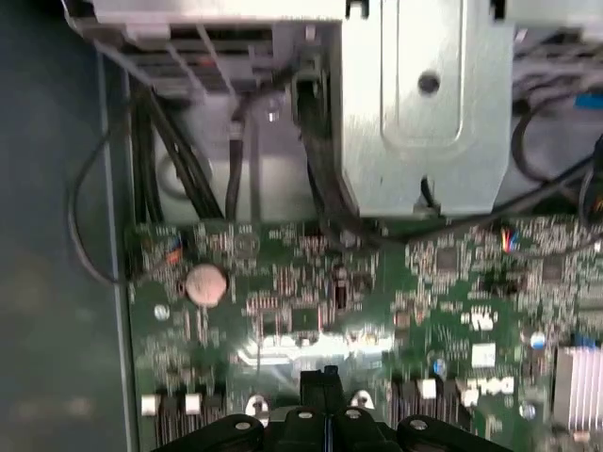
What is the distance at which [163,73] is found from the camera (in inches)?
5.84

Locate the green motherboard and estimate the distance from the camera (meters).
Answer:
(284, 282), 0.190 meters

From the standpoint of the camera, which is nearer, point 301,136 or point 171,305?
point 301,136

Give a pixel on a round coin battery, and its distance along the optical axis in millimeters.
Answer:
(206, 282), 182 millimeters

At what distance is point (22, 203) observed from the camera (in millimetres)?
115

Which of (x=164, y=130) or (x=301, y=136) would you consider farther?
(x=164, y=130)

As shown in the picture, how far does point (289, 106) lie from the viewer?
7.52 inches

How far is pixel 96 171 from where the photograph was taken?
0.161m

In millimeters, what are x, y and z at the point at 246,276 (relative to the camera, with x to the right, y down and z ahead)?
(-27, 23, 188)

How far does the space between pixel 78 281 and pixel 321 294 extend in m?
0.109

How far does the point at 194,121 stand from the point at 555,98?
18.9 cm

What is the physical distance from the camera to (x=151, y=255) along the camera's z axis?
0.184 m

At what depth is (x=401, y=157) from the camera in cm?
10.4

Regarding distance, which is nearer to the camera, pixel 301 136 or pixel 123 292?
pixel 301 136

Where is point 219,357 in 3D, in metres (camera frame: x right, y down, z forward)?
(-0.041, 0.066, 0.192)

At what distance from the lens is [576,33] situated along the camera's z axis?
0.112 m

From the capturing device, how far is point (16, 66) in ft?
0.373

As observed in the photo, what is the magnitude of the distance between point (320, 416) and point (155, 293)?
0.382ft

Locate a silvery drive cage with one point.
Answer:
(424, 104)

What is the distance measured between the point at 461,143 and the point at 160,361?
172mm
